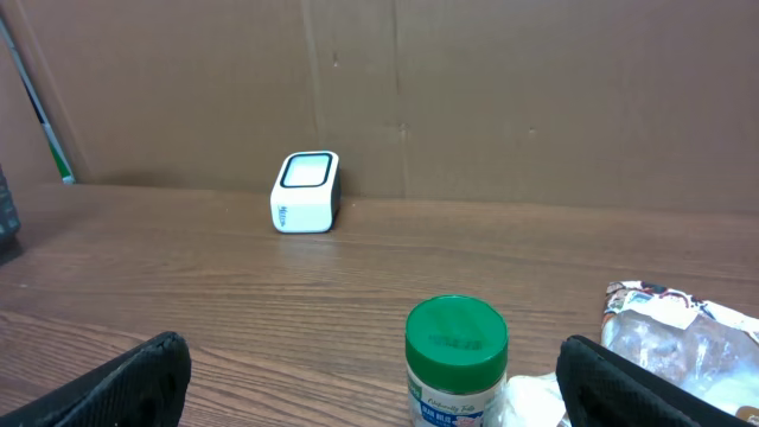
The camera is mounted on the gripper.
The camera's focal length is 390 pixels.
Q: Does the end effector have to travel left to line up with the green lid at 457,331? (Y/N)
A: N
Q: How far forward along the gripper's pointing direction does the green lid at 457,331 sit relative to the gripper's fingertips, in centimeters?
A: About 11.7 cm
